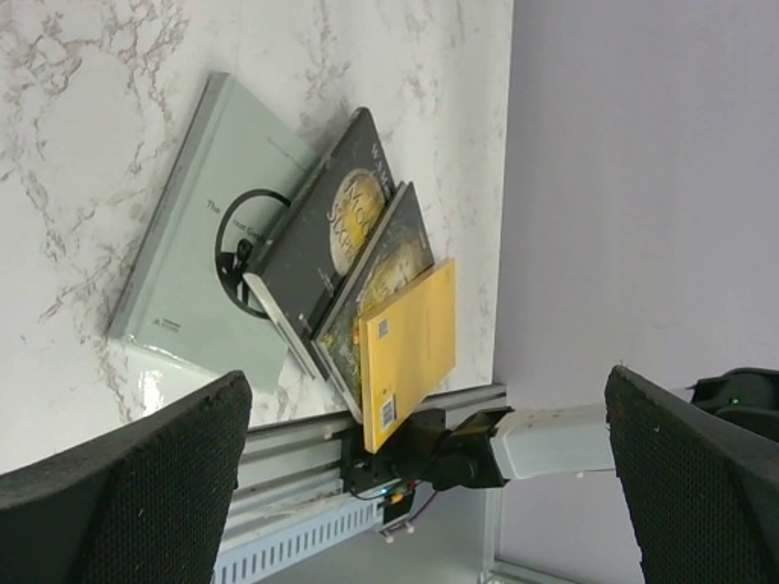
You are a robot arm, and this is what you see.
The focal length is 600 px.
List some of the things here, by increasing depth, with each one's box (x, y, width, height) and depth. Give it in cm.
gray-green book: [110, 73, 208, 318]; 46.3 cm
black book: [243, 108, 151, 269]; 49.5 cm
black book: [313, 184, 121, 237]; 62.7 cm
yellow book: [359, 260, 97, 193]; 65.3 cm

